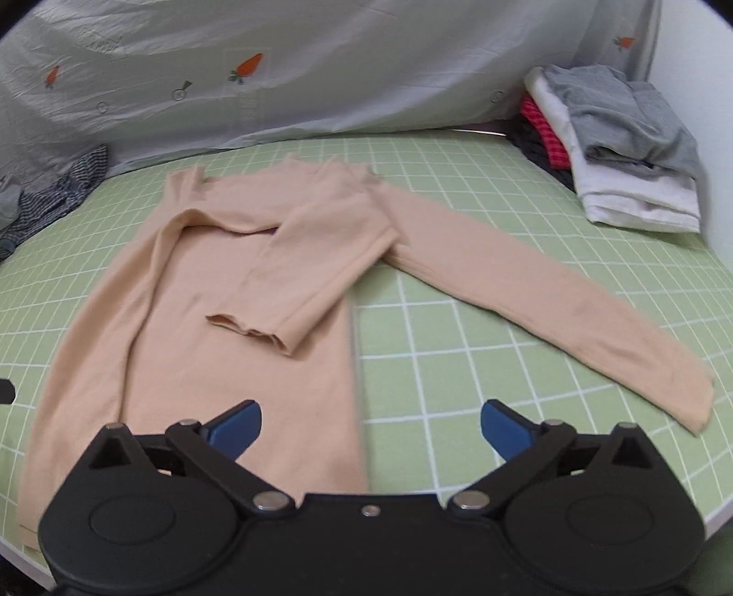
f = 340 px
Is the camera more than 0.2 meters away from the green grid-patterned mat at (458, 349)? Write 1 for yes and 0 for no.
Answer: 1
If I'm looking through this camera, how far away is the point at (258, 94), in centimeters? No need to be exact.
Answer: 47 centimeters
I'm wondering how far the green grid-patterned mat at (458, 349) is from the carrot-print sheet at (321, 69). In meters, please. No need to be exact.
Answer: 0.50 meters
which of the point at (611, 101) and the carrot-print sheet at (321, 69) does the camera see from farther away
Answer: The carrot-print sheet at (321, 69)
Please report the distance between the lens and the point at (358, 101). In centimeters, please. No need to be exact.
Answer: 50 centimeters
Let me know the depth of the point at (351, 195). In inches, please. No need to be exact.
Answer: 12 inches
